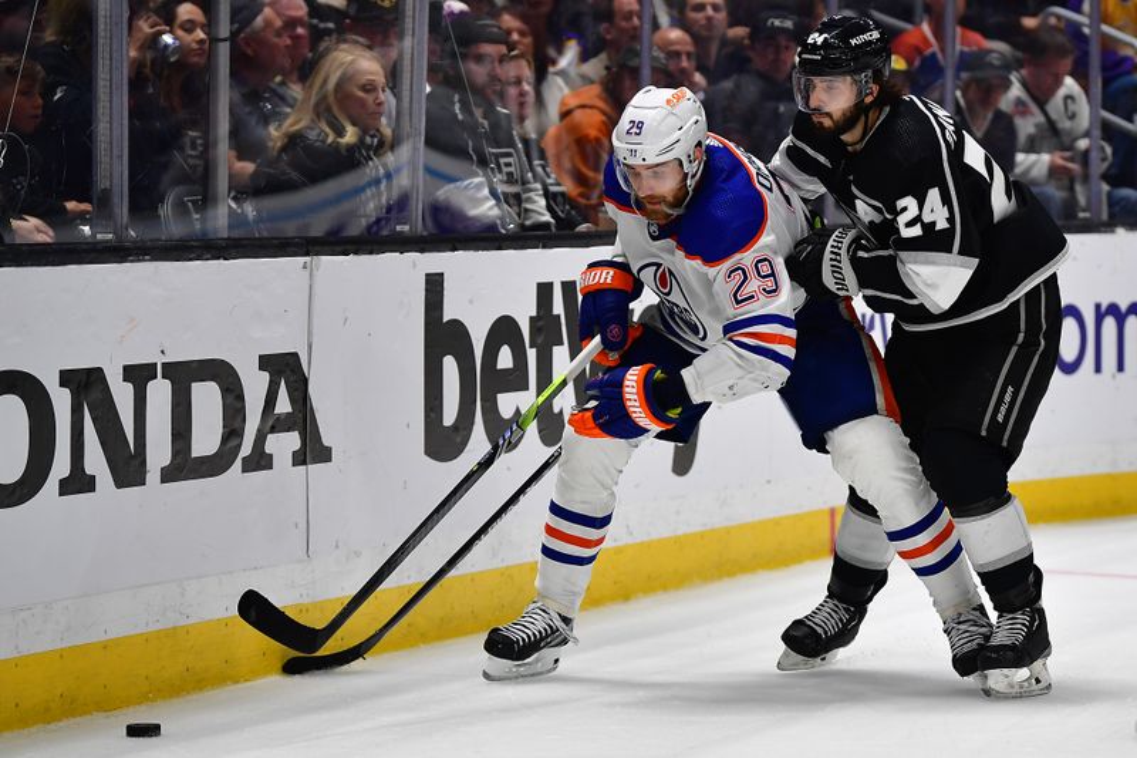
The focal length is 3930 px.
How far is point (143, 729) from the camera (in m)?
6.99
